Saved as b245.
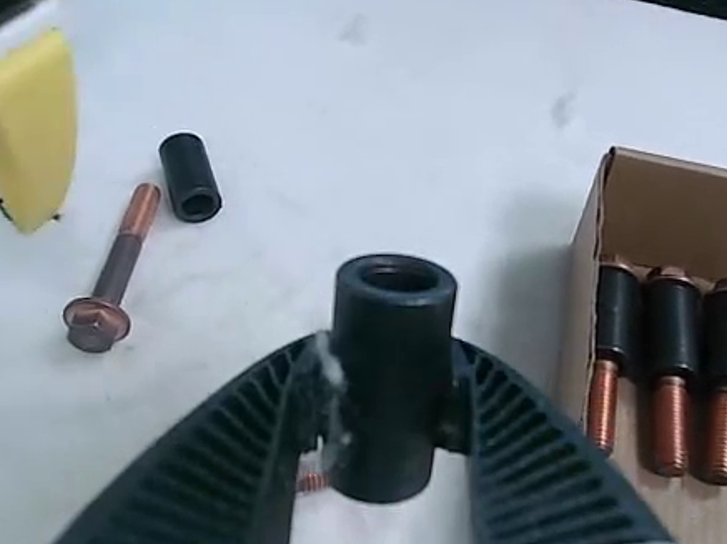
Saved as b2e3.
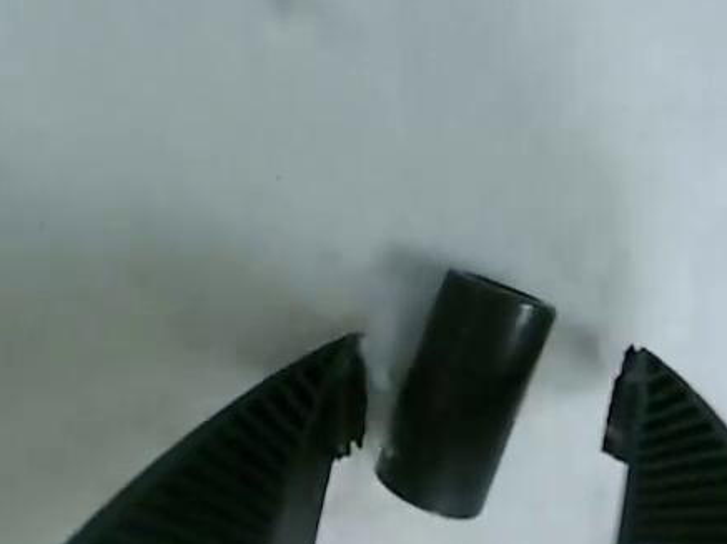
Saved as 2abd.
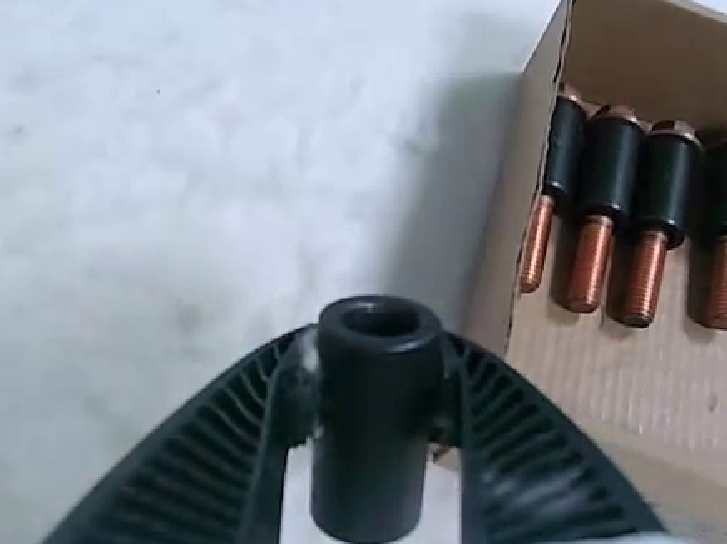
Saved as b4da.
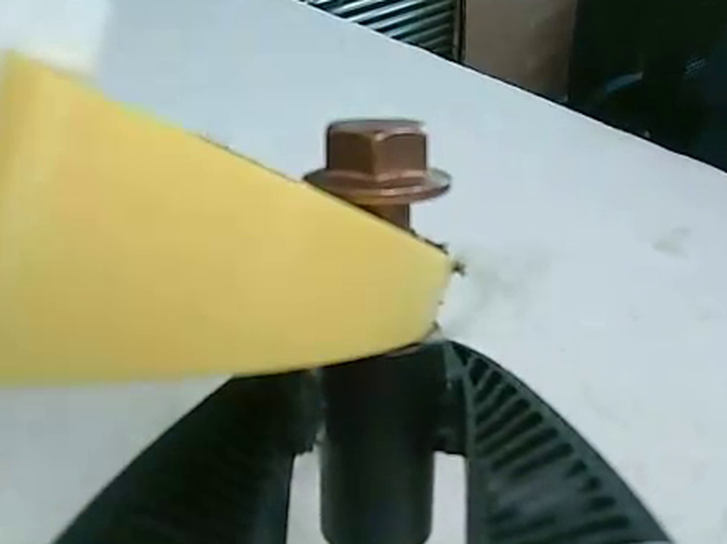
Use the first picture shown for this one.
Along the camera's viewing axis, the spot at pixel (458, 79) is thirty-six centimetres out.
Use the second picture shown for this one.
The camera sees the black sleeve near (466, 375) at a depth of thirteen centimetres.
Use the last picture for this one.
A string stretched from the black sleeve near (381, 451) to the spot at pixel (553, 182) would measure twenty-nine centimetres.
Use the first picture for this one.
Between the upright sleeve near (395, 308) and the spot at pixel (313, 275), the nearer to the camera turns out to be the upright sleeve near (395, 308).
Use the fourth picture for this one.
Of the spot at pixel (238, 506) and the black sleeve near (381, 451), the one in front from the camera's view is the spot at pixel (238, 506).
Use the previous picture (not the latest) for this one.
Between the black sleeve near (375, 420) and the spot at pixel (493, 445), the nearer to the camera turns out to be the spot at pixel (493, 445).
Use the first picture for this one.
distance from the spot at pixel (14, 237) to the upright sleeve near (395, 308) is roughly twenty-one centimetres
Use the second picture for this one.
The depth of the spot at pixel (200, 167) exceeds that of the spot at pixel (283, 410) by two centimetres.
